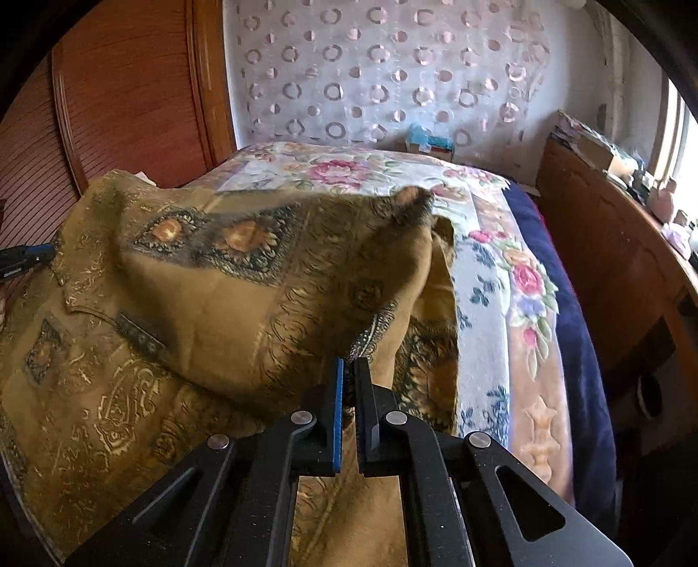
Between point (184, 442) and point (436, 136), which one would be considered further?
point (436, 136)

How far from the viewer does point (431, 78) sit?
1234 mm

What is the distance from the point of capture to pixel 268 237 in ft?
0.680

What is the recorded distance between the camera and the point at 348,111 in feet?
4.987

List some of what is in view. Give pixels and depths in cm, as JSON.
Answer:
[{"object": "circle-patterned curtain", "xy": [383, 74], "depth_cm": 128.1}]

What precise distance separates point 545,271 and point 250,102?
6.979ft

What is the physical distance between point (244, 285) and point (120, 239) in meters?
0.194

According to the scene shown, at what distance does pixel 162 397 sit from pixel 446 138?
192.8cm

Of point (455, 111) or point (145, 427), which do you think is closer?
point (145, 427)

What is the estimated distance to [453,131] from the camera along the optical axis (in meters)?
1.447

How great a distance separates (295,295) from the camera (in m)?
0.170

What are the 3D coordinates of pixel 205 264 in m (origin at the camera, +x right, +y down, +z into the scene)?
(-0.108, -0.026, 0.185)

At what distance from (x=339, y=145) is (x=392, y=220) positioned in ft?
5.969

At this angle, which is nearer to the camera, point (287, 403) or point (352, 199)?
point (287, 403)

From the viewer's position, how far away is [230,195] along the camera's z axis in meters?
0.279

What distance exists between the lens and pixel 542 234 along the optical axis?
2.277 feet

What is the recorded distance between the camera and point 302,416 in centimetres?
7.6

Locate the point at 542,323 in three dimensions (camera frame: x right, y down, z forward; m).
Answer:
(0.403, 0.052, 0.456)
